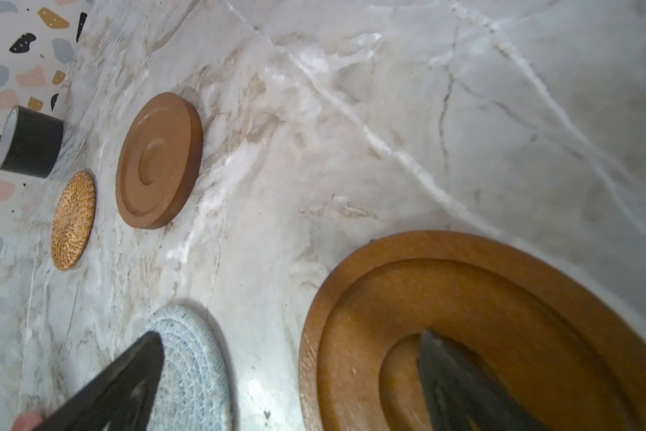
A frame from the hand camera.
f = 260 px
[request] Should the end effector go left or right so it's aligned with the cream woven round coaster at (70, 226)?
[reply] left
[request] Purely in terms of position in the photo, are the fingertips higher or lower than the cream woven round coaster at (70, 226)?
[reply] lower
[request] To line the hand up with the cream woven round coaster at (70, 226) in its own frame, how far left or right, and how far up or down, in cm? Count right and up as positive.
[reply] -24.9, -7.9
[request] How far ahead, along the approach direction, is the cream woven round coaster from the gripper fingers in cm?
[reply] 19.5
